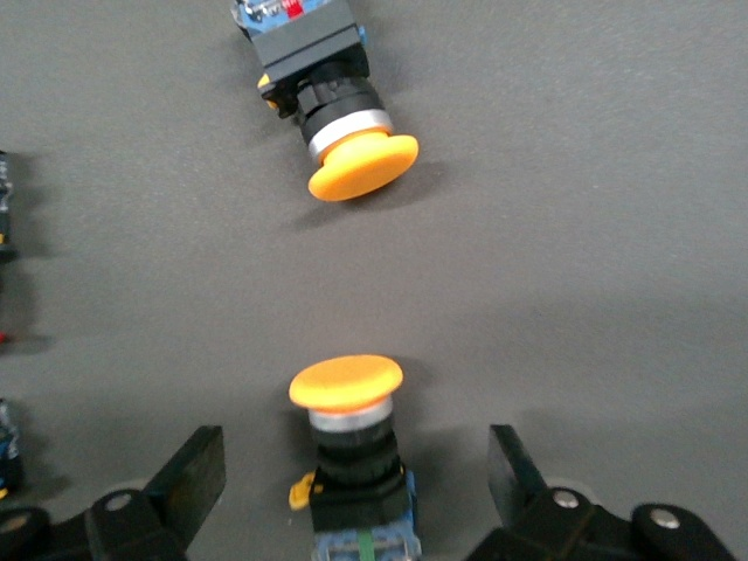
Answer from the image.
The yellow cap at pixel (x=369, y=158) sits 13.9 cm from the camera.
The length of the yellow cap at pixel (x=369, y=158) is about 3.6 cm.
